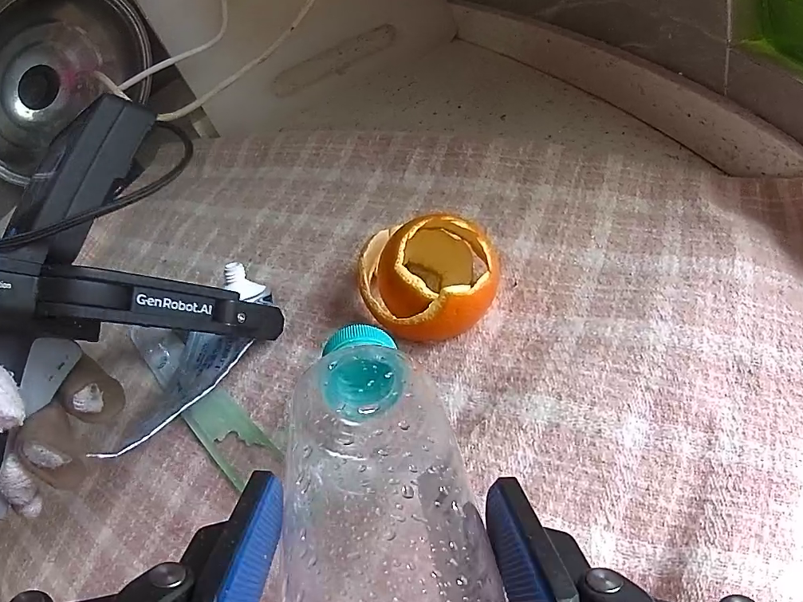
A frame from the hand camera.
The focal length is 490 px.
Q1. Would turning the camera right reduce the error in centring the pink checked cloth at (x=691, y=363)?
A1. yes

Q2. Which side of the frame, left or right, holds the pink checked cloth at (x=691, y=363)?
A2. right

